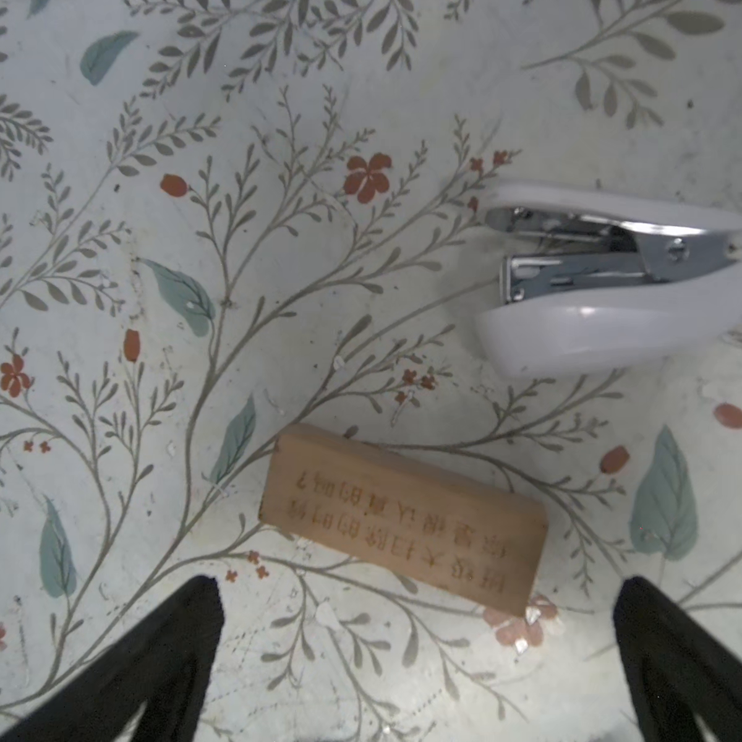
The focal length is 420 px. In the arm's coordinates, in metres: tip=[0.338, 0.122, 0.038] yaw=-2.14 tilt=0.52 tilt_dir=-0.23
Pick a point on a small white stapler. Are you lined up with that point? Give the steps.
Small white stapler: at (617, 283)
Where the gripper would land: (425, 569)
Gap right in the picture ≈ 0.045 m
Gap up in the picture ≈ 0.065 m
Picture right, in the arm's axes = (cos(yaw), sin(yaw)) = (cos(-2.14), sin(-2.14)) = (-0.539, -0.842)
Picture up, in the arm's axes = (-sin(yaw), cos(yaw)) = (0.842, -0.539)
Move = gap right × picture right + gap up × picture up = 0.045 × (-0.539, -0.842) + 0.065 × (0.842, -0.539) = (0.030, -0.073) m
Goal = tip + move = (0.338, 0.122) + (0.030, -0.073) = (0.368, 0.049) m
Distance to move = √(0.030² + (-0.073)²) = 0.079 m
Lined up (within 0.02 m)? 0.079 ≥ 0.02, so no
